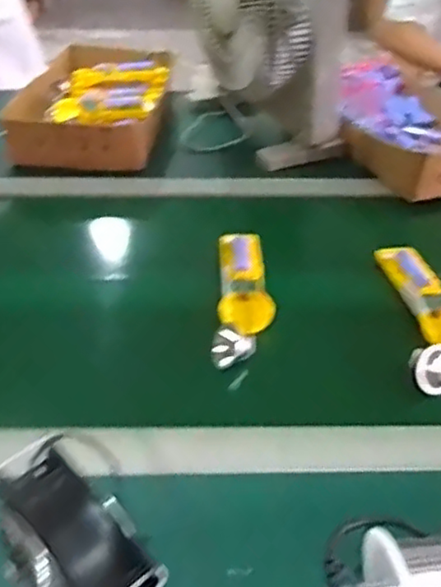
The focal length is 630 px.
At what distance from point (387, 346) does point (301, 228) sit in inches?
9.32

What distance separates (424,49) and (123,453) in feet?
3.75

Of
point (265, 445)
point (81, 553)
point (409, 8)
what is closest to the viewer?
point (81, 553)

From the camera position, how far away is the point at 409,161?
86.0 cm

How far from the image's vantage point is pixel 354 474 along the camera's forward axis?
551 mm

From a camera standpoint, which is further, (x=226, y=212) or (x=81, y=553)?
(x=226, y=212)

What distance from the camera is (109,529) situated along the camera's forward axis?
415mm

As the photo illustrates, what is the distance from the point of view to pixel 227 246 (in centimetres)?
76.4

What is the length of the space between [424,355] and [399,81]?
686 mm

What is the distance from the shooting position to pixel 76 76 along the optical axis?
1053mm

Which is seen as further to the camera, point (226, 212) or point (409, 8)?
point (409, 8)

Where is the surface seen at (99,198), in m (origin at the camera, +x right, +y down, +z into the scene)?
(-0.172, -0.141, 0.889)

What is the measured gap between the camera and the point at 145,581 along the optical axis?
14.65 inches

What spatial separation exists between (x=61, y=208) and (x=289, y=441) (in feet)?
1.58

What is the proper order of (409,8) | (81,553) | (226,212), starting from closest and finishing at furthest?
1. (81,553)
2. (226,212)
3. (409,8)

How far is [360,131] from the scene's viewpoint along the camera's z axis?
3.002 feet

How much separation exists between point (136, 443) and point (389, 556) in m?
0.26

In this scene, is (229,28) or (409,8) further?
(409,8)

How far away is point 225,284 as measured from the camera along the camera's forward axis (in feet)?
2.32

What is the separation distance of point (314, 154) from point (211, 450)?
55.2 centimetres

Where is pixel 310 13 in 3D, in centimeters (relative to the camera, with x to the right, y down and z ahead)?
(13.3, -41.3, 86.3)

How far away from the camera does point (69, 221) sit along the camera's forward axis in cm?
87.7

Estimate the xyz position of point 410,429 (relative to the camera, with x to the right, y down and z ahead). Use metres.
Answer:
(0.166, 0.112, 0.587)
